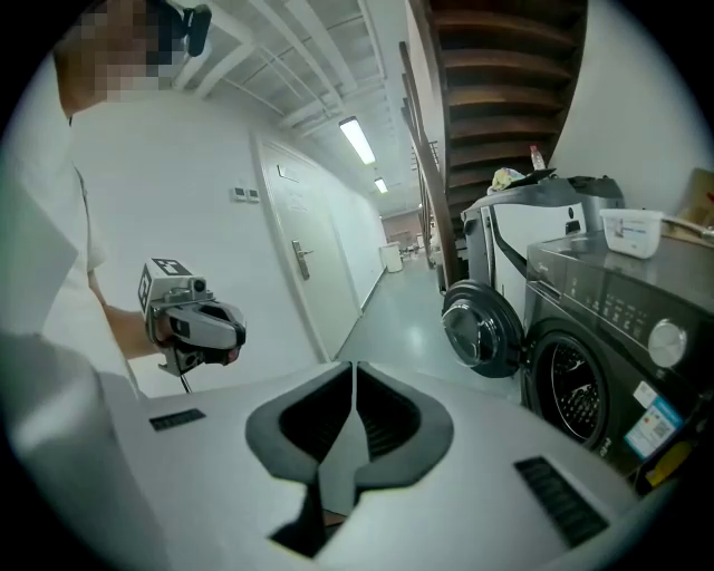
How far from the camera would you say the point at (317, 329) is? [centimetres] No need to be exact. 135 centimetres
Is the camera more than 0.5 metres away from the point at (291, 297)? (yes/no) Yes
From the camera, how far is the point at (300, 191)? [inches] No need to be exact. 59 inches
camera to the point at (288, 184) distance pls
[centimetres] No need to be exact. 133 centimetres
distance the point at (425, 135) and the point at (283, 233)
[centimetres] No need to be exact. 173 centimetres
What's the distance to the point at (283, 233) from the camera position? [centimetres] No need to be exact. 121 centimetres
